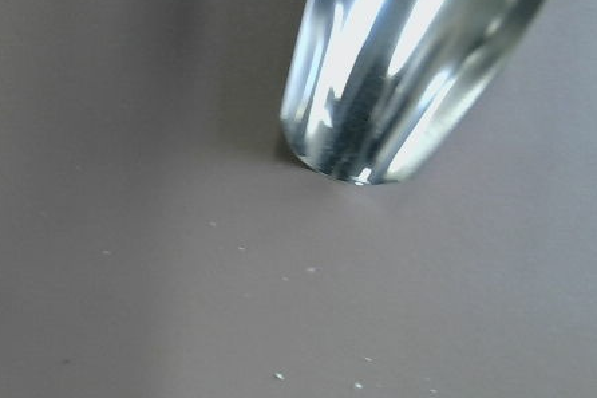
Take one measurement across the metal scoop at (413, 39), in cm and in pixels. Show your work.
Real size ≈ 9.3 cm
Edge pixels: (305, 13), (503, 62)
Size in pixels = √((503 − 305)² + (62 − 13)²) = 204 px
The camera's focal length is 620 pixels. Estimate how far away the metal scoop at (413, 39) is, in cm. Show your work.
Depth = focal length × real size / size in pixels = 620 × 9.3 / 204 = 28.3 cm
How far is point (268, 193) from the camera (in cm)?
30.9
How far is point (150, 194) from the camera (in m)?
0.308
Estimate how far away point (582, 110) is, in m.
0.309
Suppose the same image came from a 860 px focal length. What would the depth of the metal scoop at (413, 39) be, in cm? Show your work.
Depth = focal length × real size / size in pixels = 860 × 9.3 / 204 = 39.2 cm
